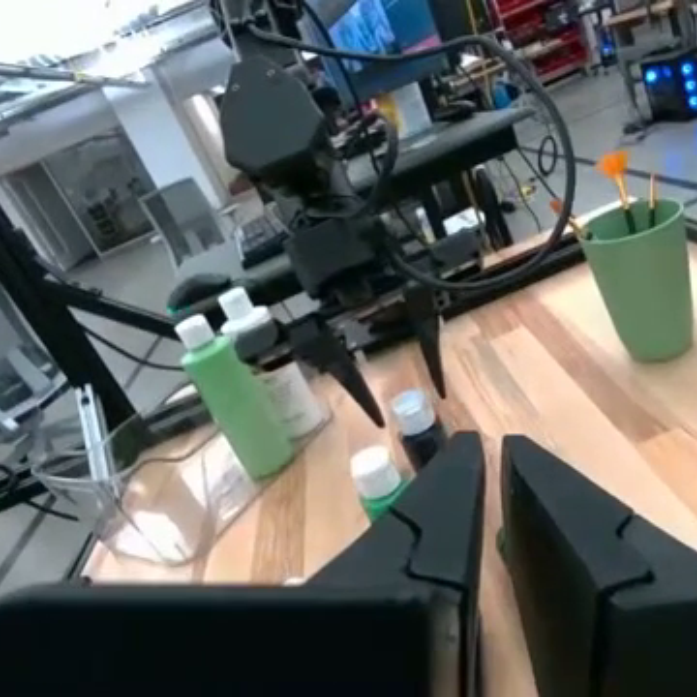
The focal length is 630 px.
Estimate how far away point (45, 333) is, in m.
0.734
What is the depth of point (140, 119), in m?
4.736
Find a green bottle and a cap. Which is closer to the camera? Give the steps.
Green bottle: at (233, 395), depth ≈ 58.4 cm
Cap: at (376, 475), depth ≈ 37.9 cm
Compare the depths: 37.9 < 58.4
Closer to the camera: cap
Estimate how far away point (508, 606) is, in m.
0.377
